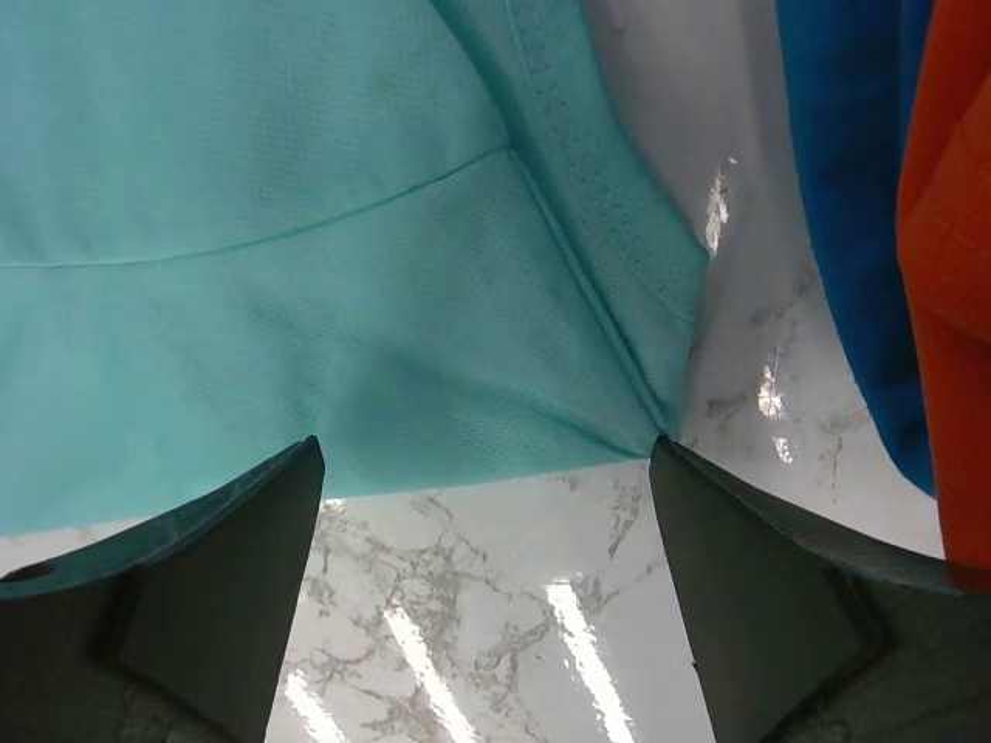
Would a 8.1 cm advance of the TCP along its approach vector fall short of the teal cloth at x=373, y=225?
no
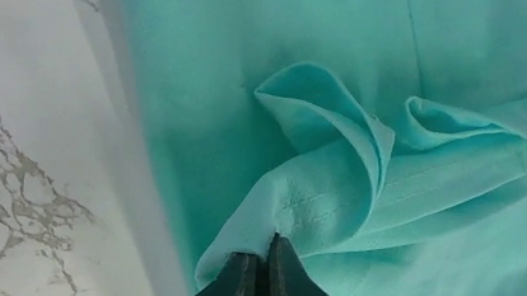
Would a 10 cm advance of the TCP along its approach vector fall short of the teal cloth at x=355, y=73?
no
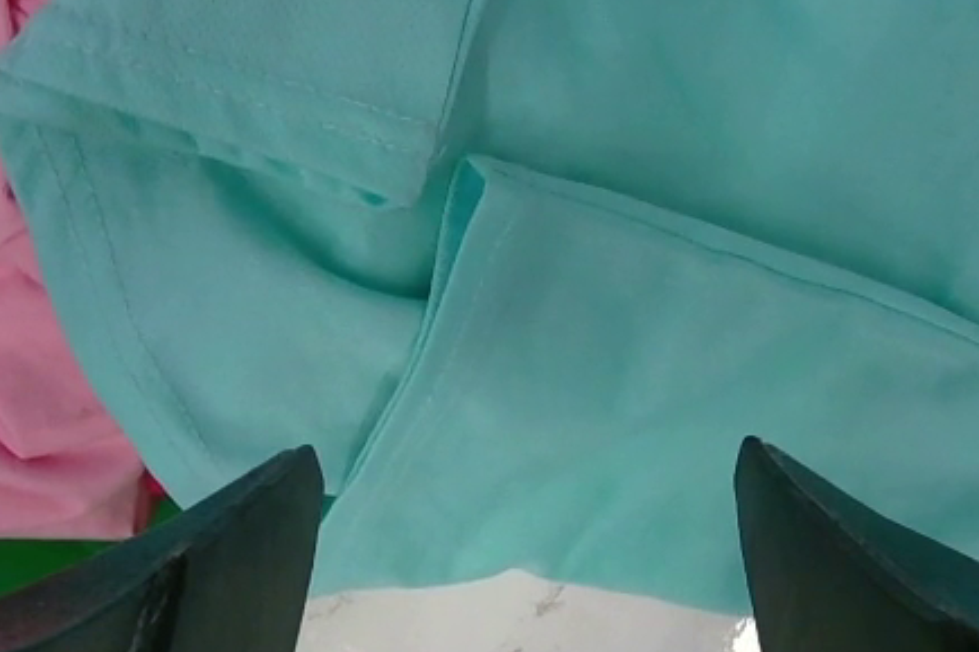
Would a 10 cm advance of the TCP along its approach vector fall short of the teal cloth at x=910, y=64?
yes
